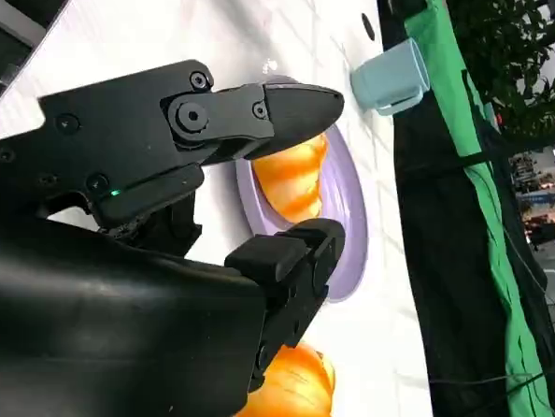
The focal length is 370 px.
Query: The point at (290, 202) and the point at (316, 79): how much farther off is the second one? I need it in cm. No need to be exact. Say it as you would aloud.
Result: seventeen centimetres
Query: how far is it the point at (298, 165) to the point at (291, 207)
I need it in cm. No need to be exact. Say it as you would aloud.
Result: three centimetres
Query: What's the depth of the point at (298, 165) in this frame? I need it in cm. No need to be exact. Say it as you would aloud.
Result: twenty-nine centimetres
